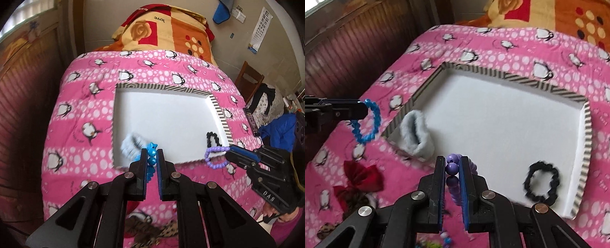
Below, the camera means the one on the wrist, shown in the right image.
* **camera depth of point (x=428, y=42) (inches):** 19.0
* **camera depth of point (x=341, y=112) (inches):** 5.4
* **camera depth of point (x=560, y=89) (inches):** 11.0
* **camera depth of point (x=537, y=92) (inches):** 12.4
* **camera depth of point (x=424, y=4) (inches):** 24.7
* **camera depth of point (x=404, y=12) (inches):** 22.1
* **camera depth of point (x=421, y=60) (inches):** 17.3
* **point (x=404, y=12) to point (x=428, y=42) dist (inches):** 9.5
